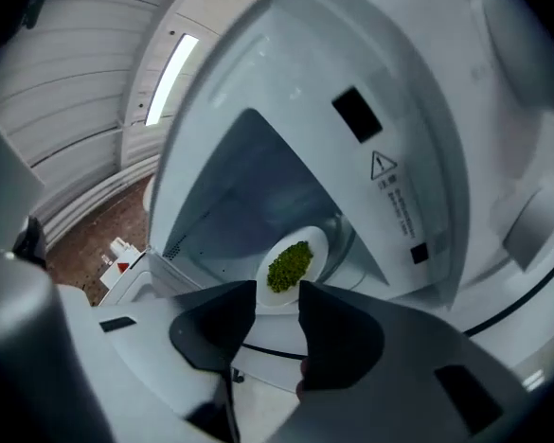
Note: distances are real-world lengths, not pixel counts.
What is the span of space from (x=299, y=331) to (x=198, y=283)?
208 mm

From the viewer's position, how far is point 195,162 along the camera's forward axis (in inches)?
4.16

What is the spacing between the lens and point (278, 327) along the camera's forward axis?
8.91 inches

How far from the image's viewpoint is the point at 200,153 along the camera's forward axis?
10.0 centimetres

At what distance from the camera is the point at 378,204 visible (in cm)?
7.8

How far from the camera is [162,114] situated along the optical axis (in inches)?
65.39

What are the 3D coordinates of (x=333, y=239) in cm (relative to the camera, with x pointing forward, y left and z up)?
(22.7, -9.4, -3.0)

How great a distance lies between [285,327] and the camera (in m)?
0.22

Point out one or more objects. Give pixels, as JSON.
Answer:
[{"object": "microwave door", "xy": [392, 176]}]

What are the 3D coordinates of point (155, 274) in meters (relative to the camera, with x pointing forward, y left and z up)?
(0.211, 0.223, -0.101)

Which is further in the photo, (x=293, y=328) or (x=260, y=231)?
(x=260, y=231)

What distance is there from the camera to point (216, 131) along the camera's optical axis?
0.286ft

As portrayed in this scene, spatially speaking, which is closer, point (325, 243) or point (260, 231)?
point (325, 243)

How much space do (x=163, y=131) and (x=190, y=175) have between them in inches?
130.66

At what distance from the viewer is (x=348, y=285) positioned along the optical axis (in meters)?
0.16

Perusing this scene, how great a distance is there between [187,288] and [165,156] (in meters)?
0.24

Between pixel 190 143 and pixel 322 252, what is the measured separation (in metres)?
0.21

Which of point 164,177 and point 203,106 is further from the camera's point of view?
point 164,177
